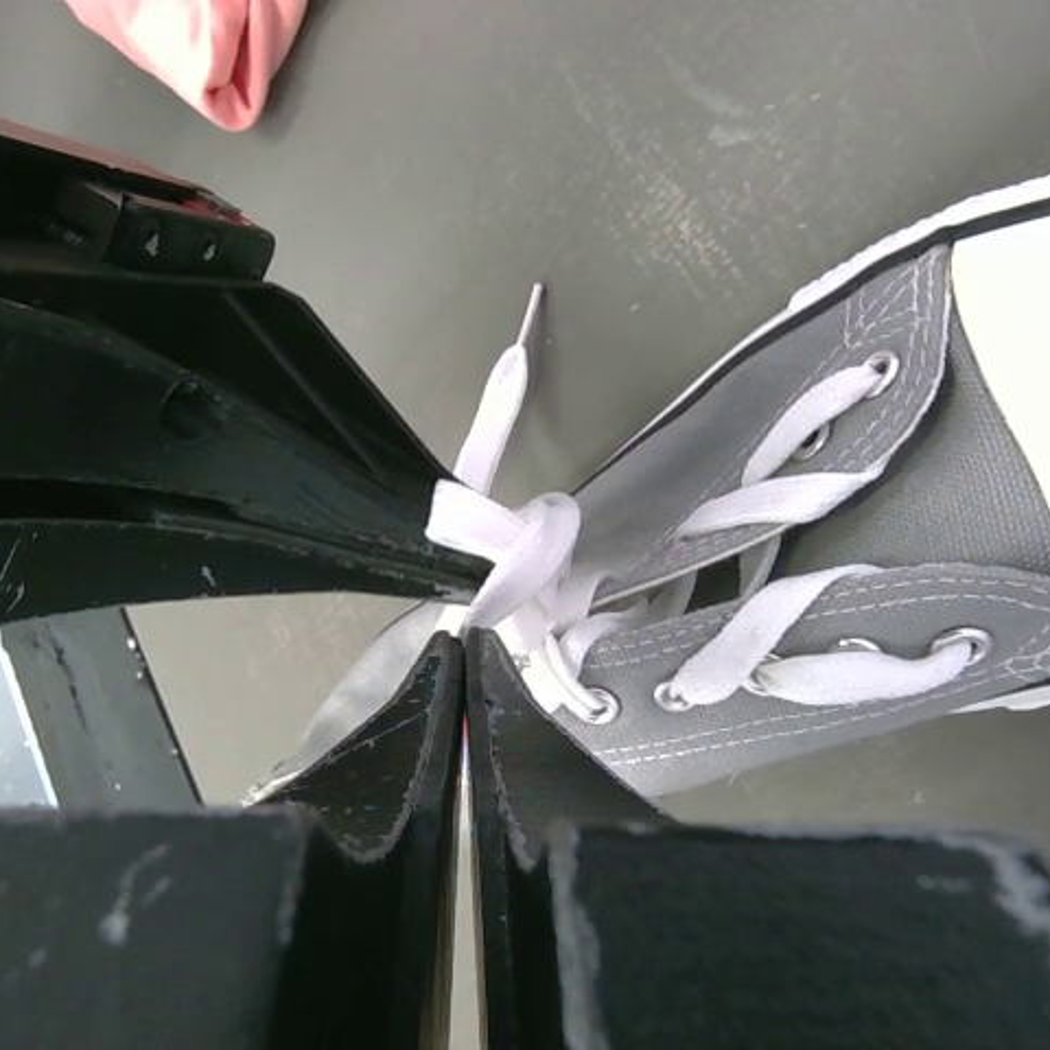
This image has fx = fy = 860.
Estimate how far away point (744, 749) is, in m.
0.162
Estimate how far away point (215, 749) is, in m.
0.363
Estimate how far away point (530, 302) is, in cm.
24.4
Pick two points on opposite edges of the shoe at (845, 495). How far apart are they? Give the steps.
Real span ≈ 8.6 cm
Opposite edges: (796, 298), (903, 724)
Apparent span = sqrt((903 - 796)^2 + (724 - 298)^2) = 439 px
